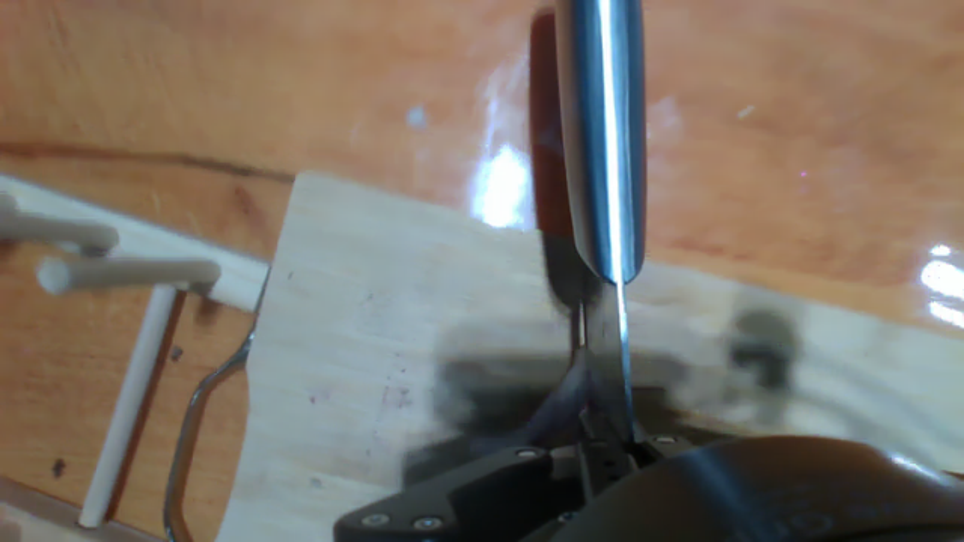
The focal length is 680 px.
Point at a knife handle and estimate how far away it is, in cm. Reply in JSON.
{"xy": [597, 23], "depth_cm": 17.1}
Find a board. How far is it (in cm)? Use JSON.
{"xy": [413, 321], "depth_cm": 26.5}
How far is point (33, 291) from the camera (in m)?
0.284
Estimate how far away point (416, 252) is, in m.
0.265
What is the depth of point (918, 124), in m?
0.280
